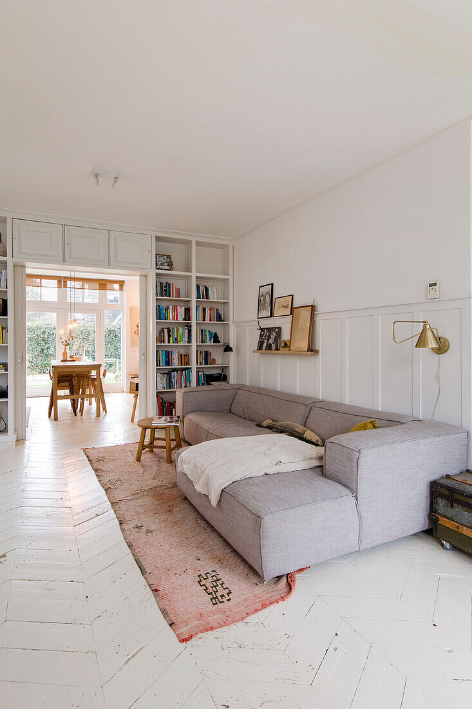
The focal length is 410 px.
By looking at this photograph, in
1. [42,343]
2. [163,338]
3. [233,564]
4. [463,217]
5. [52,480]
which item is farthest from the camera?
[42,343]

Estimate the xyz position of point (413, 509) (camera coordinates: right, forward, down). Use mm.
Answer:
(1033, 2363, 903)

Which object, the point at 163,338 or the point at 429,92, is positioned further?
the point at 163,338

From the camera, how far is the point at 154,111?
2578 mm

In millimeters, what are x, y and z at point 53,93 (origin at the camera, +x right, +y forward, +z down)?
(-1084, 2402, -1544)

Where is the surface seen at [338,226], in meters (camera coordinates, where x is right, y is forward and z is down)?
(0.94, 3.73, -1.18)

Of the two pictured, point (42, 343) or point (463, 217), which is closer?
point (463, 217)

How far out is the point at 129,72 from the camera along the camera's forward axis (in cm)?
220

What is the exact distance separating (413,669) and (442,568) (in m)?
0.81

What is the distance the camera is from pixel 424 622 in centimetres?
176

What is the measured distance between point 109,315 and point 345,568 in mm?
8585

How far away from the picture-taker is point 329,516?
2.09 meters

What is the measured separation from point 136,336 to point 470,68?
27.8 feet

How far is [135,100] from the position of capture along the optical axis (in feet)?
8.05

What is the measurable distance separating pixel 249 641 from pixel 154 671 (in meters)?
0.39

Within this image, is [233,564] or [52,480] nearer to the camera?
[233,564]

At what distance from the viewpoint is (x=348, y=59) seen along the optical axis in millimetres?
2094

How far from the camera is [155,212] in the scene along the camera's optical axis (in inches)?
181

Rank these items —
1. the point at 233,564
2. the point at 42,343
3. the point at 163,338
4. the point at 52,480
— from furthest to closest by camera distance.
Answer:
the point at 42,343
the point at 163,338
the point at 52,480
the point at 233,564

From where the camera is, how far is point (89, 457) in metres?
4.19

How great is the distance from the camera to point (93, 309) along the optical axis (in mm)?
9469

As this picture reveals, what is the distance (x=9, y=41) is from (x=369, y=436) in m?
2.77

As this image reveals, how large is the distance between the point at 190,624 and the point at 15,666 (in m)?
0.67
